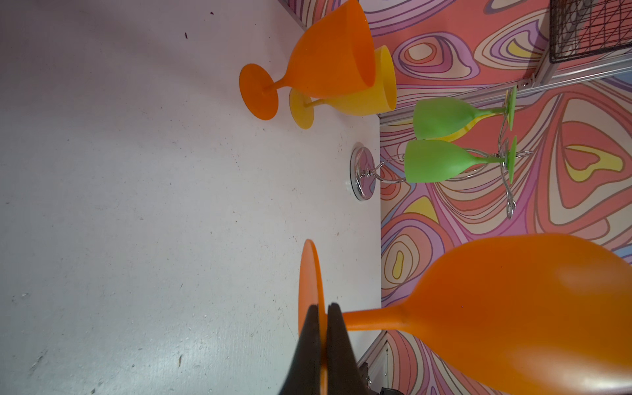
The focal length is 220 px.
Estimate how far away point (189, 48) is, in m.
0.25
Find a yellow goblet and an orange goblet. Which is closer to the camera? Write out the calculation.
Yellow goblet: at (374, 100), depth ≈ 32.2 cm
Orange goblet: at (332, 63), depth ≈ 23.2 cm
Compare the depths: 23.2 < 32.2
Closer: orange goblet
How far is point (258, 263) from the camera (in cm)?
32.3
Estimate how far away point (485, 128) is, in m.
0.70
